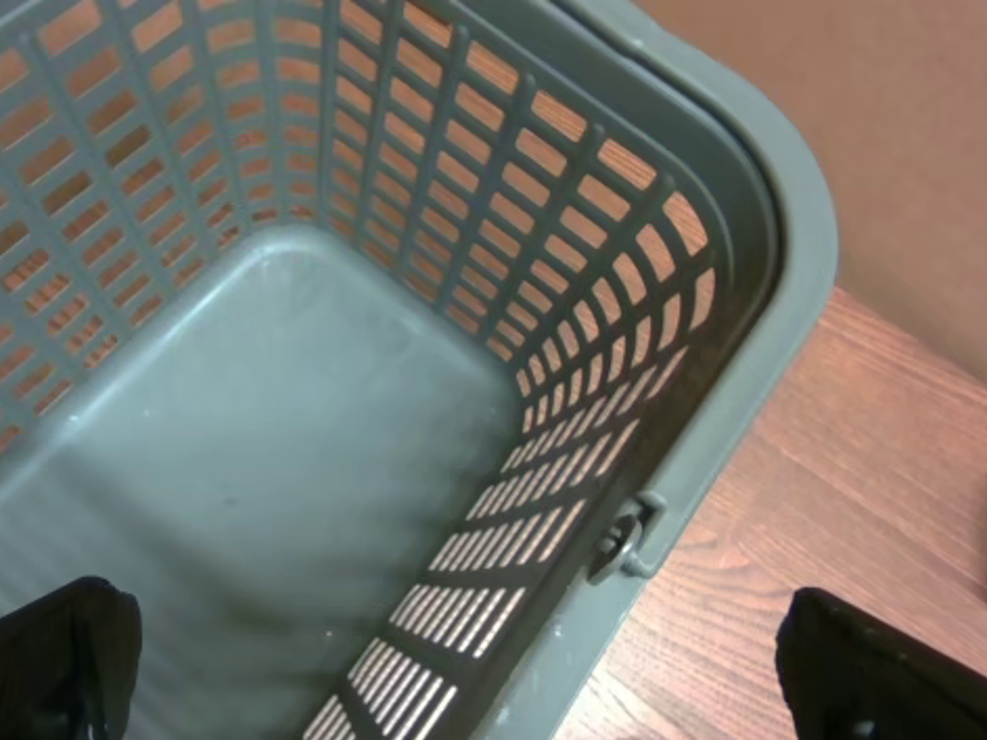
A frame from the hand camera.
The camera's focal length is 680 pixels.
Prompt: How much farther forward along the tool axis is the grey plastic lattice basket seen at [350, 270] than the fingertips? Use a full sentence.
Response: Depth-wise, along the approach, the grey plastic lattice basket seen at [350, 270] lies in front of the fingers by 38.8 centimetres.

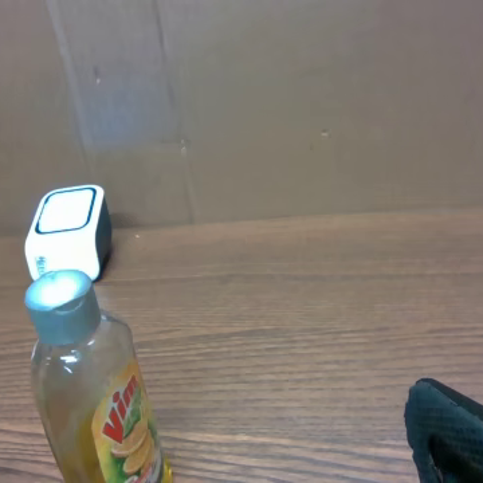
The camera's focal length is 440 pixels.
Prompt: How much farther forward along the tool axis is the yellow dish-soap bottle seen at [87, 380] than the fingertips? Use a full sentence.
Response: Depth-wise, along the approach, the yellow dish-soap bottle seen at [87, 380] lies in front of the fingers by 9.2 centimetres.

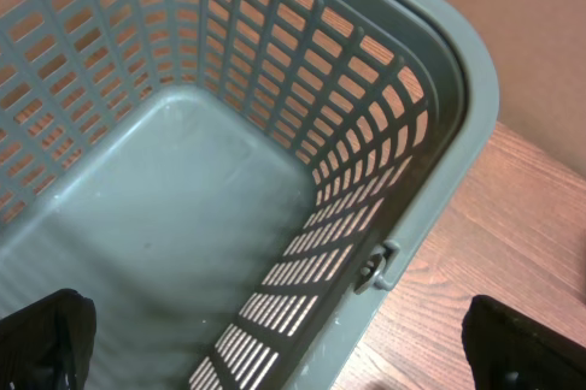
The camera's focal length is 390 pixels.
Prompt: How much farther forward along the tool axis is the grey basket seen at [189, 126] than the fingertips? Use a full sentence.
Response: Depth-wise, along the approach, the grey basket seen at [189, 126] lies in front of the fingers by 36.9 centimetres.

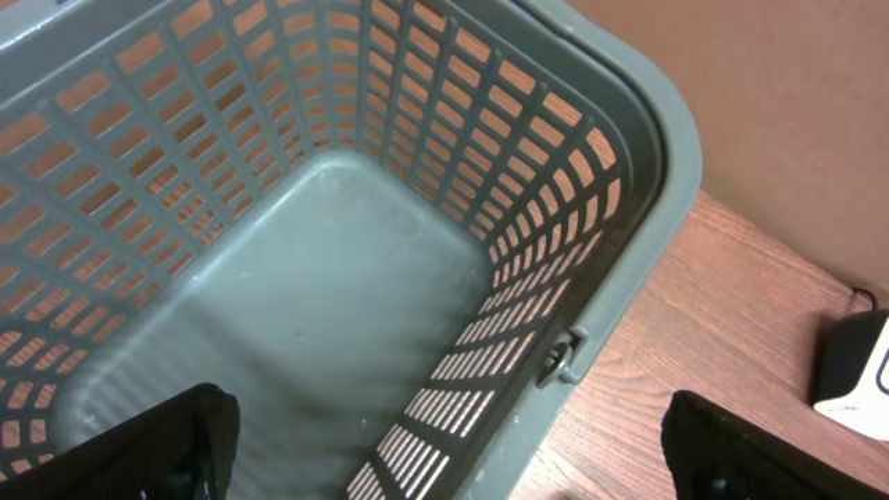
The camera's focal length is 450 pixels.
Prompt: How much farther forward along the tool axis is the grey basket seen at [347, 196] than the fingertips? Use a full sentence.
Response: Depth-wise, along the approach, the grey basket seen at [347, 196] lies in front of the fingers by 37.1 centimetres.

